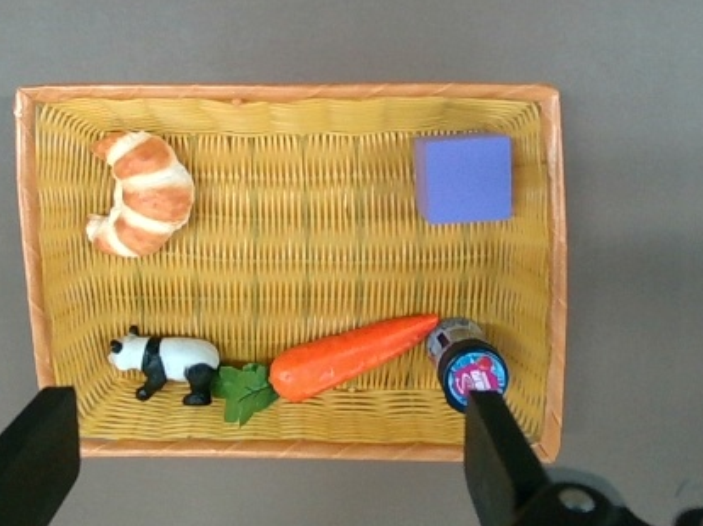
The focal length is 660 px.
What's the distance from the claw tips to the basket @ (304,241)? Report lengths in m. Answer in a sentence. The basket is located 0.378 m from the end effector's fingertips.
